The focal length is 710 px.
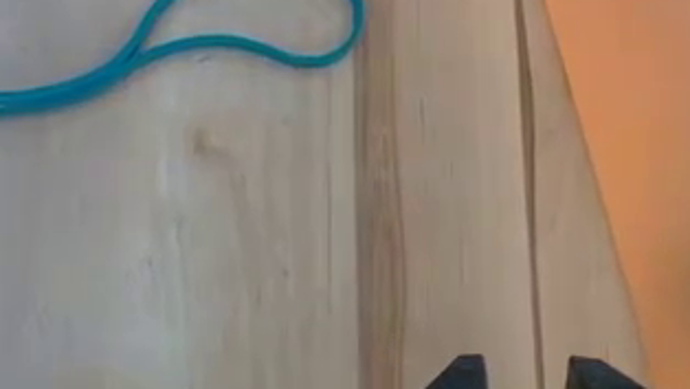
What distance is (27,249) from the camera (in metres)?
0.16

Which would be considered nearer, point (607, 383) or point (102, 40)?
point (607, 383)

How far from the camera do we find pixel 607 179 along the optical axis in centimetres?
18.1

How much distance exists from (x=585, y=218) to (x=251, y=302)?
86 millimetres

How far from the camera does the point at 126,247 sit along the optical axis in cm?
16.2

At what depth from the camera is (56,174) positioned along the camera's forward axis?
0.16 metres

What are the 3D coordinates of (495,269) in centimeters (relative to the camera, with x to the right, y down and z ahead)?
(3.7, 1.8, 17.3)

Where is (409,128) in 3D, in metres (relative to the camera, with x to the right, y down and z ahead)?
(0.016, -0.016, 0.179)

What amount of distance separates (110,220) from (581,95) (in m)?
0.12

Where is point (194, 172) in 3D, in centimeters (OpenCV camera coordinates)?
(-3.2, -0.4, 16.8)

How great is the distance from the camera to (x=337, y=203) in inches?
6.75

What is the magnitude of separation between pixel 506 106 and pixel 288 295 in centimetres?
7.4

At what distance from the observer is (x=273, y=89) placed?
176 millimetres

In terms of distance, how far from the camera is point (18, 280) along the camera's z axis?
0.16 meters

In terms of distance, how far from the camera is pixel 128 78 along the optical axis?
171 mm

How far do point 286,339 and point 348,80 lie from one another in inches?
2.51

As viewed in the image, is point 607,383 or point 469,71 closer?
point 607,383

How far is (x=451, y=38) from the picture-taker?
0.19 meters

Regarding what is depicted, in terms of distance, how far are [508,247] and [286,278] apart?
0.179 feet

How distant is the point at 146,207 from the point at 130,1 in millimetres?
47
